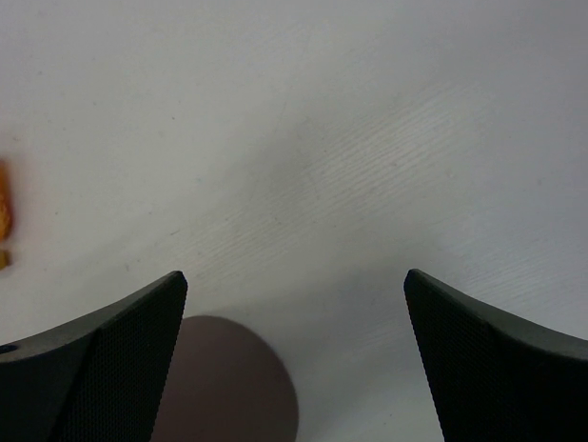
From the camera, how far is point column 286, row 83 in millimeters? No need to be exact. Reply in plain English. From the viewpoint of this photo, point column 286, row 83 is 297 mm away.
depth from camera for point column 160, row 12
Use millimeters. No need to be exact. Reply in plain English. The z-distance from the camera to point column 160, row 12 is 328 mm.
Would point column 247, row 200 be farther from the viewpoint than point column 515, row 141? yep
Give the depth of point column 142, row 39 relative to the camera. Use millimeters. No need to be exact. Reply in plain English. Along the camera's viewing axis, point column 142, row 39 is 335 mm out.
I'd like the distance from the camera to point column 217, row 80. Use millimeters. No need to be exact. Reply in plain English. The distance from the camera to point column 217, row 80 is 314 mm.
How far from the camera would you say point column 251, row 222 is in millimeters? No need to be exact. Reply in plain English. From where the picture was taken, point column 251, row 222 is about 311 mm away.
